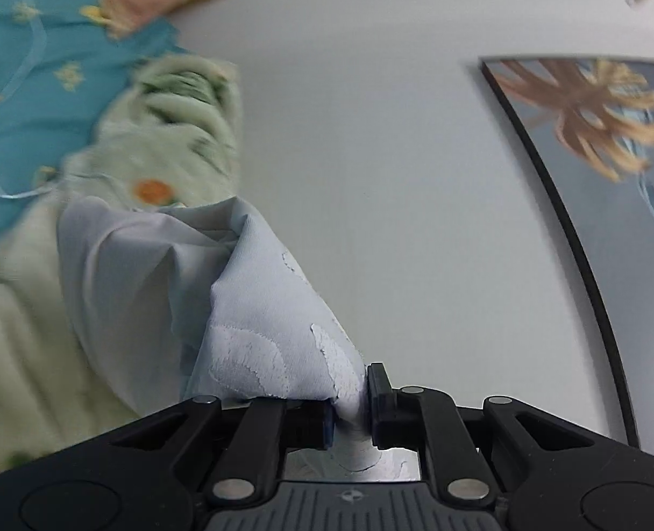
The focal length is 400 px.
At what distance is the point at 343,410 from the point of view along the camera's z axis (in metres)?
0.113

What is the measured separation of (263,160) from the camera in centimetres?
90.0

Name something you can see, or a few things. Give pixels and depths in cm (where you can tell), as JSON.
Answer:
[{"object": "wall", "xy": [402, 116], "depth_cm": 89.7}, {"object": "garment", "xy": [262, 332]}, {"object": "quilt", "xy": [170, 128], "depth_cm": 51.3}]

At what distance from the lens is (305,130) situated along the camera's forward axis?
0.927 metres

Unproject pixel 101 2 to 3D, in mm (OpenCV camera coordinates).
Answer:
(-440, -503, 558)

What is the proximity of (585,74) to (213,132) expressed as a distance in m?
0.970

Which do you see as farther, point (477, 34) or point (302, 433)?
point (477, 34)

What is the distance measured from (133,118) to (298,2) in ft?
2.427

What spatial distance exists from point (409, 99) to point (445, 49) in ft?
0.883

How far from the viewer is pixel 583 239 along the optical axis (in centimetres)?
65.5

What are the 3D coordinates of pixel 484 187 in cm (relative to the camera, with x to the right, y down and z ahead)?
(31.7, -16.0, 76.6)

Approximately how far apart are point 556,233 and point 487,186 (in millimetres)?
172

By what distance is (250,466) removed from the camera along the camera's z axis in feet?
0.220

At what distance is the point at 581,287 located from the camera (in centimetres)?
63.3

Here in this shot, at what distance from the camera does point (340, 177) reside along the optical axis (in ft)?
2.735

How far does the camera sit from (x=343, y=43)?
1104mm

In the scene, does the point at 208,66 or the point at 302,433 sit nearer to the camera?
the point at 302,433

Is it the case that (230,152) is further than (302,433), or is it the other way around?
(230,152)
